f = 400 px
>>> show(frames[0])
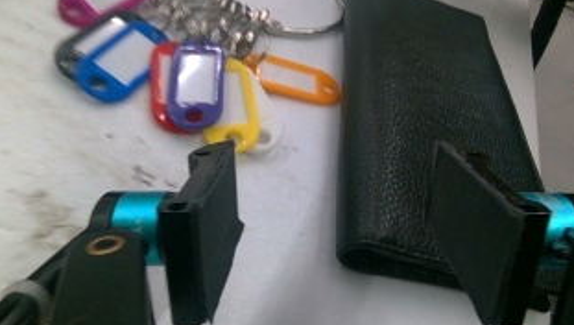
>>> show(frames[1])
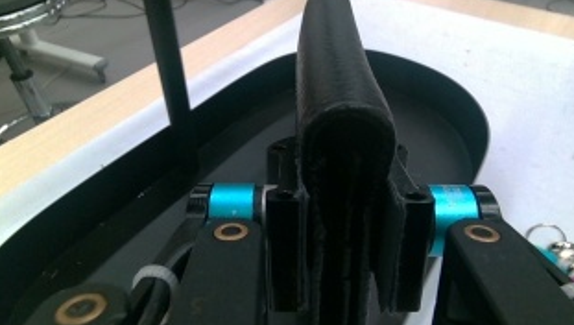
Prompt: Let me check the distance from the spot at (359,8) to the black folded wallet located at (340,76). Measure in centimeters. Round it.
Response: ~37cm.

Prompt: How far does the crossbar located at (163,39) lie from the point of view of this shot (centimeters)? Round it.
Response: ~18cm.

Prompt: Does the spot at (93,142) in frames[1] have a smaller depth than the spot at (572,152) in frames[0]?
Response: Yep.

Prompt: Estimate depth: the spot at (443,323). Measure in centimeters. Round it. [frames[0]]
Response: ~14cm.

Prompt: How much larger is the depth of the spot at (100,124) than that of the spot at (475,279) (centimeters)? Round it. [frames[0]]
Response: ~7cm.

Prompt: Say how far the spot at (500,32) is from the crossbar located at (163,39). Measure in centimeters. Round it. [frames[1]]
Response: ~33cm.

